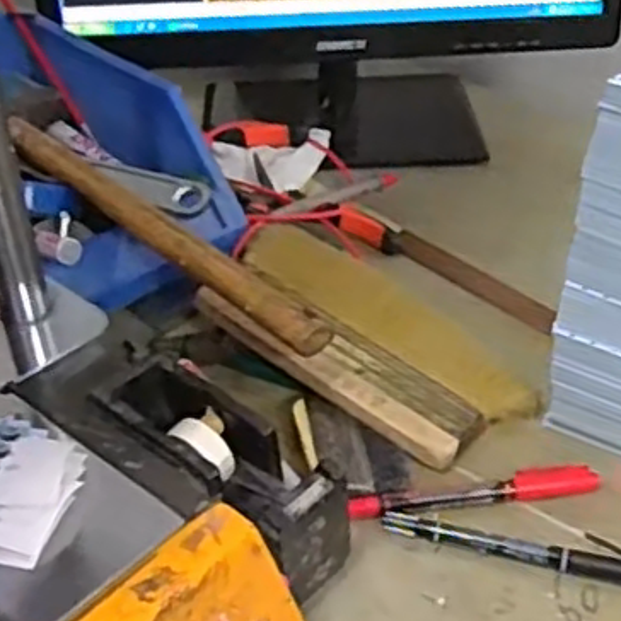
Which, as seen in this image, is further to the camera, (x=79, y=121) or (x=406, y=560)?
(x=79, y=121)

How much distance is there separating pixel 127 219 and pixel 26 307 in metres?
0.10

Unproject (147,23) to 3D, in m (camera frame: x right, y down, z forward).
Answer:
(-0.123, -0.219, 0.758)

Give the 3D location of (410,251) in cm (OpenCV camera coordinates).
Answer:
(7.1, -4.2, 68.7)

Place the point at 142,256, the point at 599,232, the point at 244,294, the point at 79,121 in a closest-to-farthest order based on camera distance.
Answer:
the point at 599,232
the point at 244,294
the point at 142,256
the point at 79,121

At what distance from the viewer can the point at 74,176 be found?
23.66 inches

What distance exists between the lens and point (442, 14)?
75.5 centimetres

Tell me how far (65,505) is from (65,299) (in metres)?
0.15

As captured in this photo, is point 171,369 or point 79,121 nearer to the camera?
point 171,369

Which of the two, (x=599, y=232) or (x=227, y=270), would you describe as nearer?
(x=599, y=232)

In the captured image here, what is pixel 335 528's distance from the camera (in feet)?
1.44

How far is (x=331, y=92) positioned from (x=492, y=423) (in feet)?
1.32

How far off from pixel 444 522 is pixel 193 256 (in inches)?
7.80

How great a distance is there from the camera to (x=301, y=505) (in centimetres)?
41.3

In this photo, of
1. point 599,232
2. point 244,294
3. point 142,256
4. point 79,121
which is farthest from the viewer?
point 79,121

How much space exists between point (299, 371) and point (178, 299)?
122 mm

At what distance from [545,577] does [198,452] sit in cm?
17.7

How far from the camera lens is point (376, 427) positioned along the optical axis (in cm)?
52.3

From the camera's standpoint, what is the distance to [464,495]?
0.50 m

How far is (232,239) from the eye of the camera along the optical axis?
0.63 m

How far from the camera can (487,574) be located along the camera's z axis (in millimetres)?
465

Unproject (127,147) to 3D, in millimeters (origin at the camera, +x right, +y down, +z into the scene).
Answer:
(-126, -113, 689)

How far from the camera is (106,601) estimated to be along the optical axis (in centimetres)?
36.0
